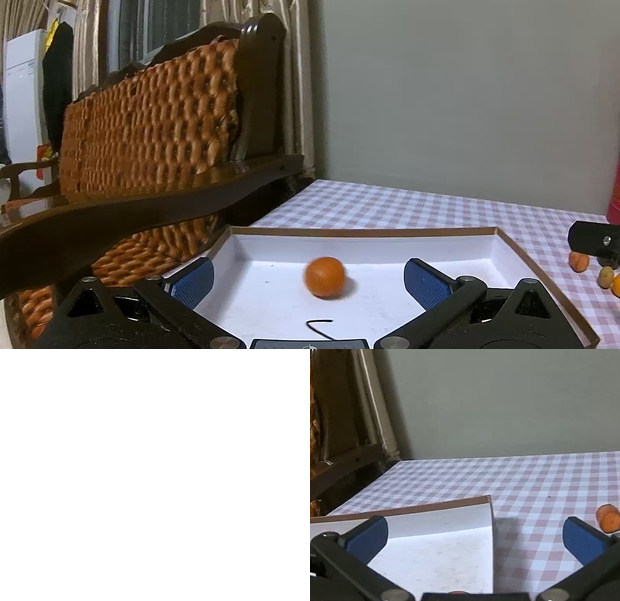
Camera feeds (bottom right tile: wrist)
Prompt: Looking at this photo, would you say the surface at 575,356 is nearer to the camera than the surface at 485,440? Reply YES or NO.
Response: YES.

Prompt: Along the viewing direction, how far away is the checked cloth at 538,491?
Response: 0.400 m.

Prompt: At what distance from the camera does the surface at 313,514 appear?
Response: 0.631 m.

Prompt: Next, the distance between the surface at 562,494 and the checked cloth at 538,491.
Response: 0.040 m.

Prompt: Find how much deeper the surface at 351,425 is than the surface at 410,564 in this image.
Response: 0.367 m.

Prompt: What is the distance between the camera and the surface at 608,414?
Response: 0.466 m.

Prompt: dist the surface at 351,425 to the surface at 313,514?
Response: 0.256 m.

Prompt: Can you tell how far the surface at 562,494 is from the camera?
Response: 0.374 m.

